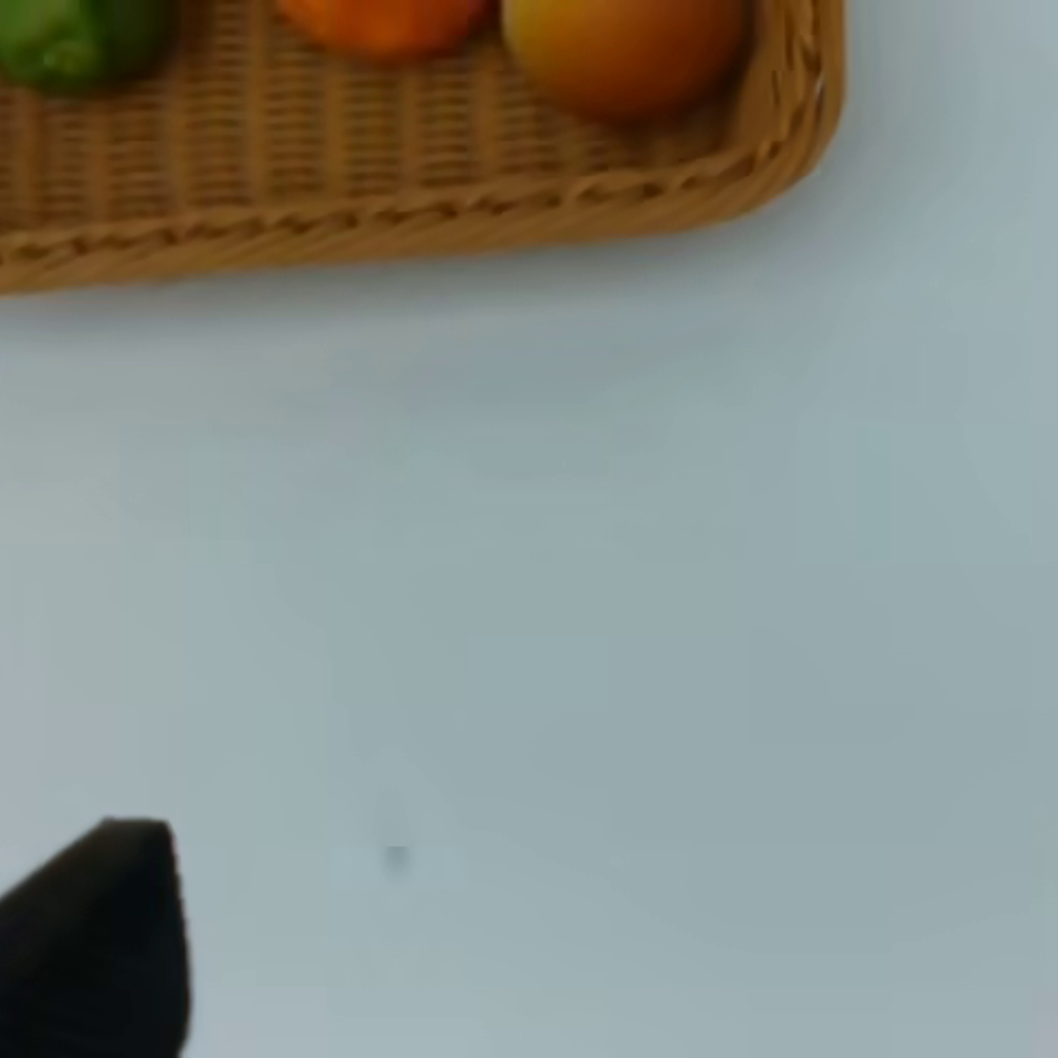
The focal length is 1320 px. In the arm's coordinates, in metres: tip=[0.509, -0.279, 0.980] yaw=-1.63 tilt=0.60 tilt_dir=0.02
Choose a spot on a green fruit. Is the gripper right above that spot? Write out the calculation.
Green fruit: pixel (58, 45)
Where the gripper would land: (674, 834)
Offset right in the picture: about -0.170 m
Offset up in the picture: about 0.220 m
Picture right, in the arm's axes = (cos(yaw), sin(yaw)) = (cos(-1.63), sin(-1.63)) = (-0.059, -0.998)
Picture up, in the arm's axes = (-sin(yaw), cos(yaw)) = (0.998, -0.059)
Move = offset right * picture right + offset up * picture up = -0.170 * (-0.059, -0.998) + 0.220 * (0.998, -0.059) = (0.230, 0.157) m
Goal = tip + move = (0.509, -0.279) + (0.230, 0.157) = (0.739, -0.122) m
Distance to move = sqrt(0.230^2 + 0.157^2) = 0.278 m
Lined up (within 0.02 m)? 0.278 >= 0.02, so no
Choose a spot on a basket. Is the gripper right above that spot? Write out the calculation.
Basket: pixel (272, 153)
Where the gripper would land: (674, 834)
Offset right in the picture: about -0.122 m
Offset up in the picture: about 0.208 m
Picture right, in the arm's axes = (cos(yaw), sin(yaw)) = (cos(-1.63), sin(-1.63)) = (-0.059, -0.998)
Picture up, in the arm's axes = (-sin(yaw), cos(yaw)) = (0.998, -0.059)
Move = offset right * picture right + offset up * picture up = -0.122 * (-0.059, -0.998) + 0.208 * (0.998, -0.059) = (0.215, 0.109) m
Goal = tip + move = (0.509, -0.279) + (0.215, 0.109) = (0.724, -0.170) m
Distance to move = sqrt(0.215^2 + 0.109^2) = 0.241 m
Lined up (within 0.02 m)? 0.241 >= 0.02, so no
